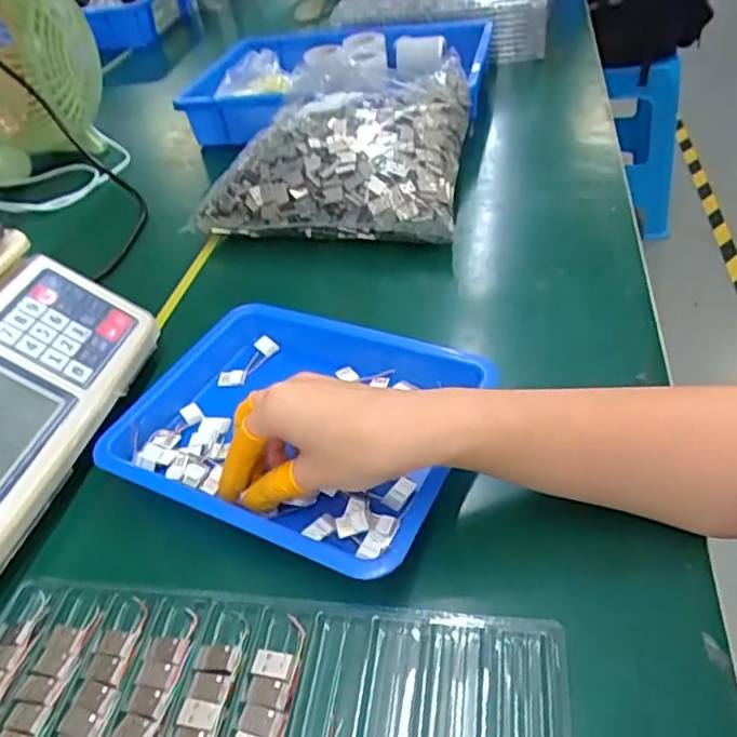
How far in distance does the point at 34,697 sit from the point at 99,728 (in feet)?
0.130

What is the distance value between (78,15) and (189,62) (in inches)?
22.19

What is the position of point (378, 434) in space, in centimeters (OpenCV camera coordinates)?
(0.5, 3.2, 31.2)

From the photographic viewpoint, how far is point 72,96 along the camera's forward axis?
28.56 inches

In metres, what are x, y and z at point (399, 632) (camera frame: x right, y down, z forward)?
(0.015, 0.128, 0.309)

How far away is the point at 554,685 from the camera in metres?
0.286

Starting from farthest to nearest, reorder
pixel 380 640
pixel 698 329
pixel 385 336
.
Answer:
1. pixel 698 329
2. pixel 385 336
3. pixel 380 640

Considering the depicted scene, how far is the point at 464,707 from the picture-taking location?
28.7cm

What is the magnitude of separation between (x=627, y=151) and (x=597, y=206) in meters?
1.503

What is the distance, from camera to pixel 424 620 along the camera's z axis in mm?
311

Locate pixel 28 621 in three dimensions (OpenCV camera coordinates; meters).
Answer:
(-0.176, 0.131, 0.330)

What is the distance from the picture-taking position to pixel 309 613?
12.68 inches

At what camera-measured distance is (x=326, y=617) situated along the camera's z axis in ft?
1.045

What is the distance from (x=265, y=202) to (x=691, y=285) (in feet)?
5.174

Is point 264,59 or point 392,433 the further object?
point 264,59

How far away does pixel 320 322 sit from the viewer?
1.509 ft

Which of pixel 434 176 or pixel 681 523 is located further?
pixel 434 176

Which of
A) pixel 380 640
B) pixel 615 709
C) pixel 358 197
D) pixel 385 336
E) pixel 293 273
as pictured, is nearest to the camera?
pixel 615 709

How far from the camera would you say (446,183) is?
56.4cm

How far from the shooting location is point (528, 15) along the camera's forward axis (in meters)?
0.800

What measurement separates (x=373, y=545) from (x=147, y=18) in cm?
111.5

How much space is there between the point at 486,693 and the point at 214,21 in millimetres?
1345

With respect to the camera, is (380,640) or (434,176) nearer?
(380,640)
